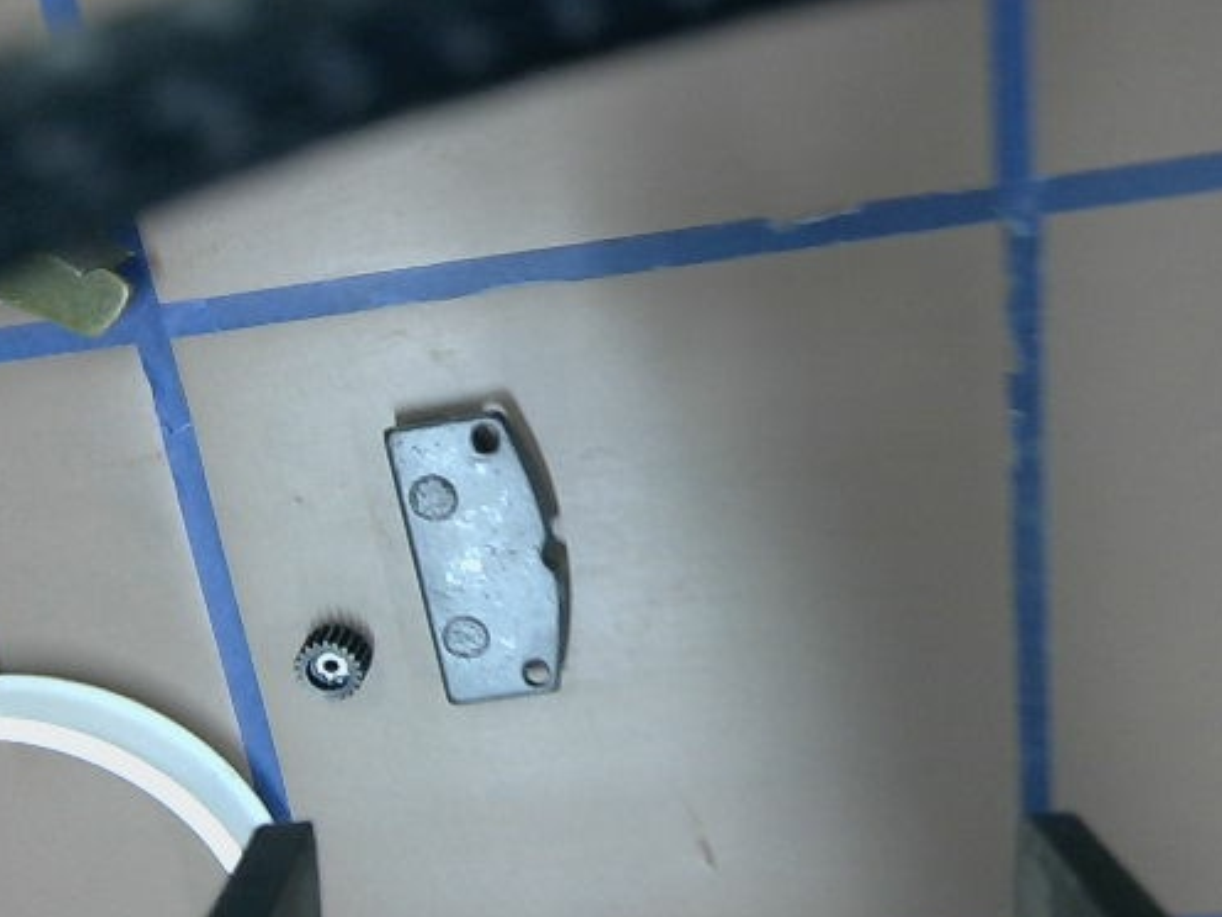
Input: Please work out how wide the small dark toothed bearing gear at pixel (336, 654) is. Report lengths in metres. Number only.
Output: 0.021
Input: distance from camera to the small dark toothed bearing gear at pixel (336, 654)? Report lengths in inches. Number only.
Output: 13.6
